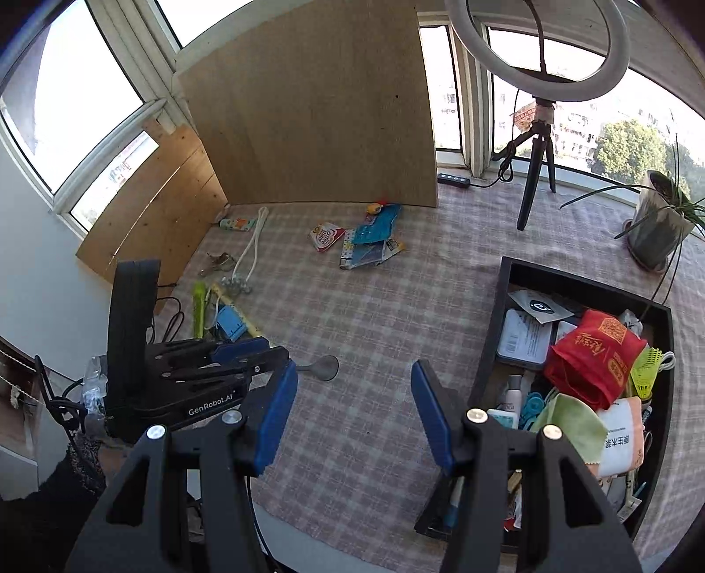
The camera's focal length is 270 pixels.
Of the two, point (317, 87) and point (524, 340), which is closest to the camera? point (524, 340)
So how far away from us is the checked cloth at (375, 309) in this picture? 39.3 cm
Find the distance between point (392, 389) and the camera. 32.7 cm
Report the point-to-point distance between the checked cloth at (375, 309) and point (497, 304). 17.3 cm
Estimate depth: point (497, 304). 29.4 cm
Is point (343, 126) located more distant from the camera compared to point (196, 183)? no
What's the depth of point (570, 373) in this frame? 19.9 cm
